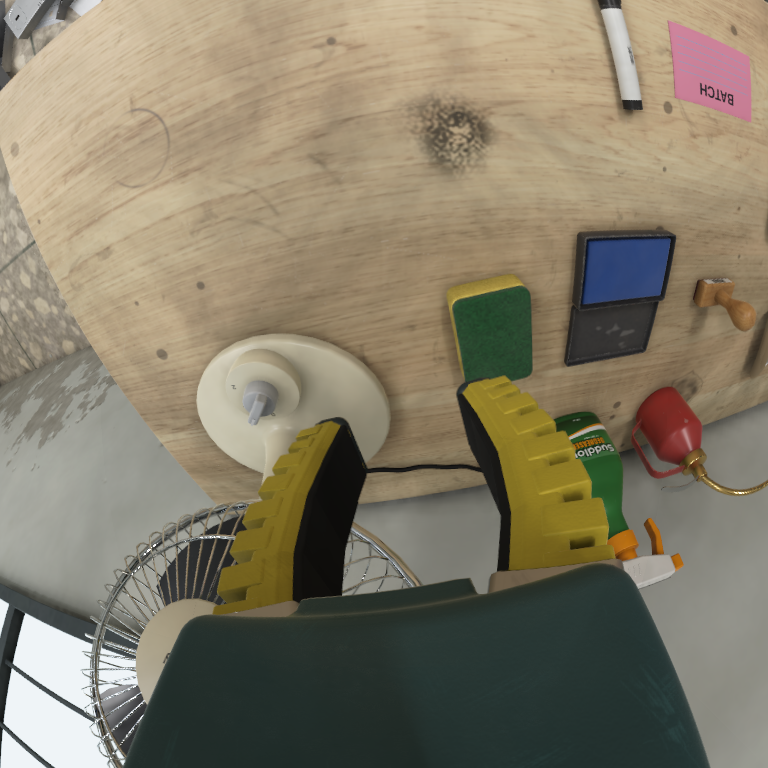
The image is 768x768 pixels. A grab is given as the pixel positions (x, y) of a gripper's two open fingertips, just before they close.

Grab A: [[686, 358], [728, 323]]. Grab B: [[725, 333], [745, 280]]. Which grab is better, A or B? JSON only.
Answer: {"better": "B", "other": "finger_hits_object"}

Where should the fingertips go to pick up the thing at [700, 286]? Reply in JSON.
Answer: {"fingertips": [[728, 326], [741, 287]]}

